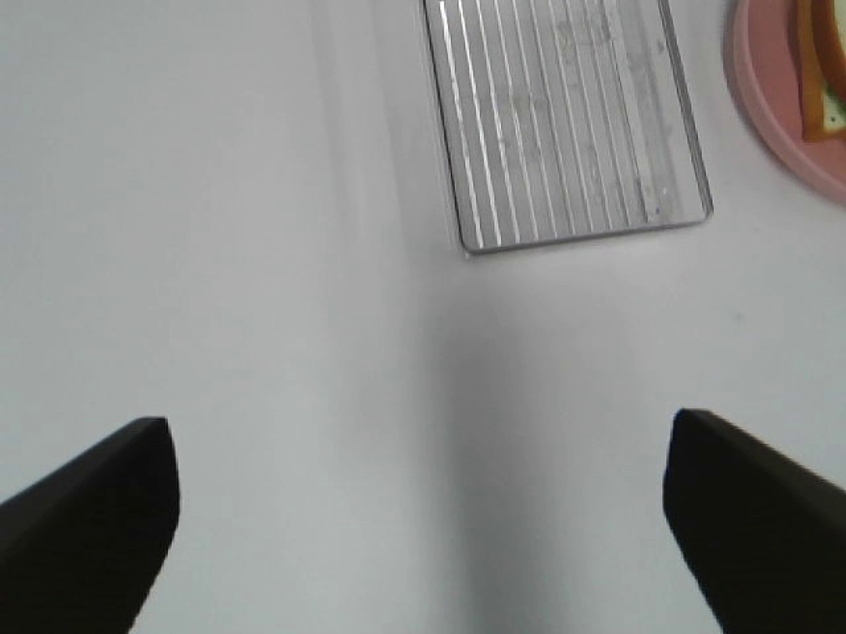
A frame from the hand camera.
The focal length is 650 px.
**What distance is the pink plate at pixel (x=764, y=40) from the camera at? Answer in cm. Roughly is fine. Don't use digits.**
Forty-one centimetres

**Give me the in-plane correction for aiming the gripper at the pink plate at pixel (x=764, y=40). Answer in cm. Roughly is fine. Don't use digits.**
Twenty-two centimetres right, seven centimetres up

**Align with the bread slice at pixel (x=824, y=108): left or right?**
Right

**Up or down in my own frame, to aim at the bread slice at pixel (x=824, y=108)?**
Up

**Measured only along the gripper's pointing direction, how far away from the fingertips is the bread slice at pixel (x=824, y=108)? Answer in cm. Roughly is fine. Don't use digits.**
Twenty-nine centimetres

